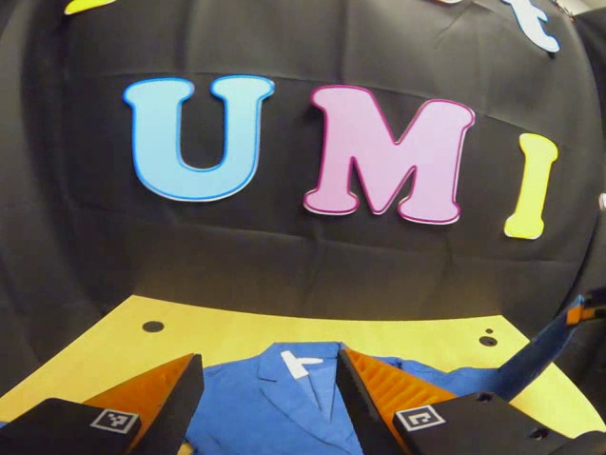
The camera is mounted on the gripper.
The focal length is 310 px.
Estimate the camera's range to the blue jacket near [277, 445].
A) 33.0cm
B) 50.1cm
A

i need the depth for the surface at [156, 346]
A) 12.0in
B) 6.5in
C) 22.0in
C

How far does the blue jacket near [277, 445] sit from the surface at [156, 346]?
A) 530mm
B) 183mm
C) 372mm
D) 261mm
C

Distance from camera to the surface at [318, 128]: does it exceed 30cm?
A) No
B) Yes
B

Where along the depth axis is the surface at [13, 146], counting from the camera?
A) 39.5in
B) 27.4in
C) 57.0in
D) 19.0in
D

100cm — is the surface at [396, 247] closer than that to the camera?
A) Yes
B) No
A

